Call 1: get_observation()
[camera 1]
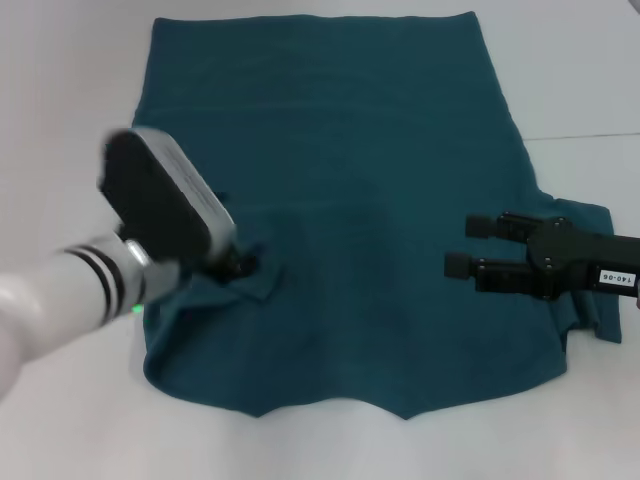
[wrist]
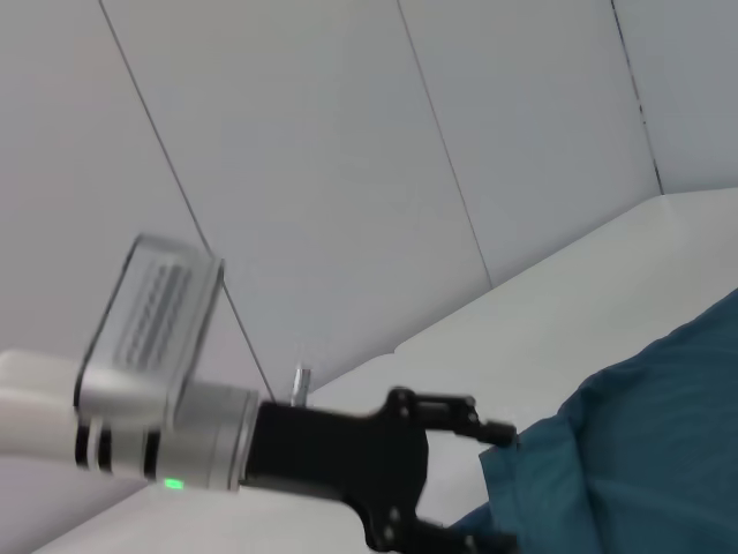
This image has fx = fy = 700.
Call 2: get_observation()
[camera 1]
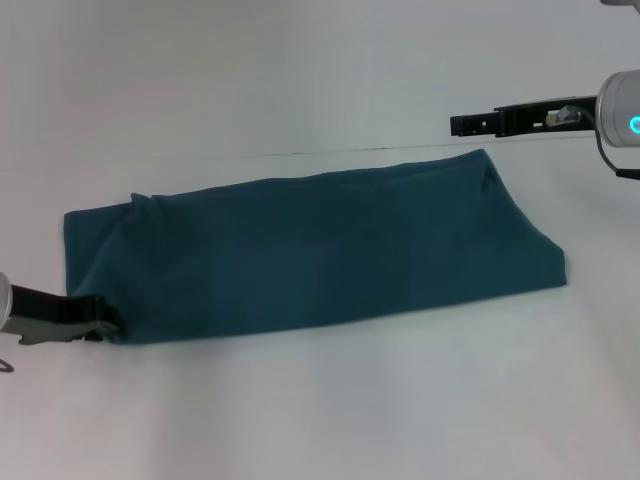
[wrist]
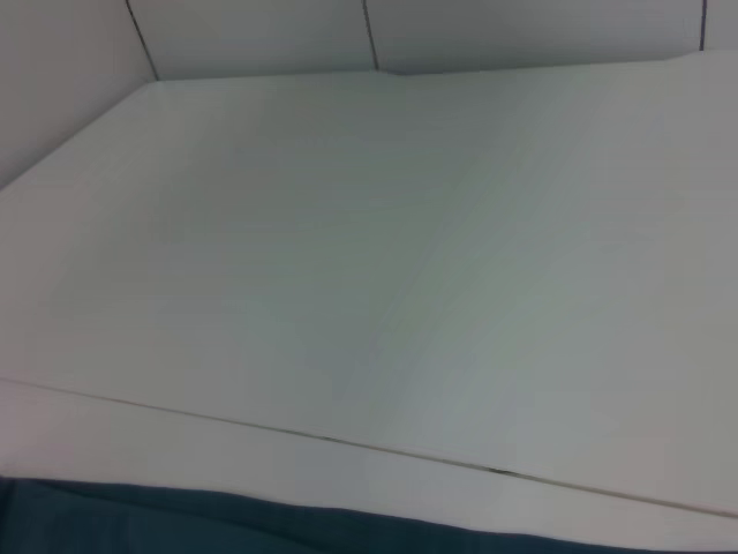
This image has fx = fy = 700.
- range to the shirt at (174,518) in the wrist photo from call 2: 0.425 m
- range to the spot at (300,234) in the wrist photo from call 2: 0.660 m
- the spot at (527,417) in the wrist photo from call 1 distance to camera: 0.665 m
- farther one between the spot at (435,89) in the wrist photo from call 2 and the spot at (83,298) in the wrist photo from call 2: the spot at (435,89) in the wrist photo from call 2
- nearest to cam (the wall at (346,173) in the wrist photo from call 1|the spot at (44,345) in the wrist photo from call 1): the spot at (44,345) in the wrist photo from call 1
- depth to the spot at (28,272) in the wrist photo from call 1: 0.797 m
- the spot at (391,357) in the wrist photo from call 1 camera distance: 0.964 m
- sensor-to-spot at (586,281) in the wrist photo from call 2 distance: 0.520 m
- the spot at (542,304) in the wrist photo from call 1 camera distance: 0.944 m
